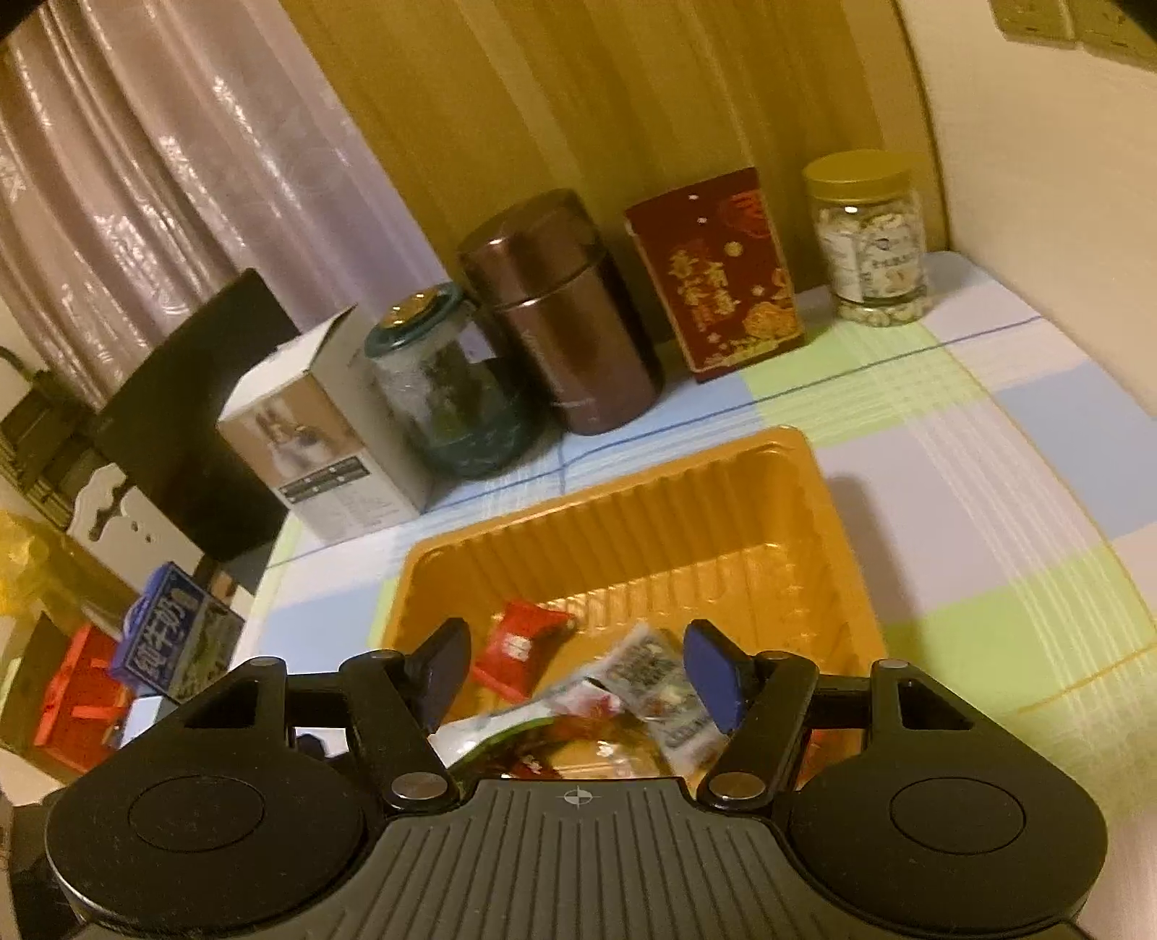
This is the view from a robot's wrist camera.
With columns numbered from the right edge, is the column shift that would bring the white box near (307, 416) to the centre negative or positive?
Negative.
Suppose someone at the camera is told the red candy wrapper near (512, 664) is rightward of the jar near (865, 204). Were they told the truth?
No.
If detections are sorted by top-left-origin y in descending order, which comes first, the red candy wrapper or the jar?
The red candy wrapper.
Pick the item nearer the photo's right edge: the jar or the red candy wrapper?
The jar.
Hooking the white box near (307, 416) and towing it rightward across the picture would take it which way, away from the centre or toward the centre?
Toward the centre.
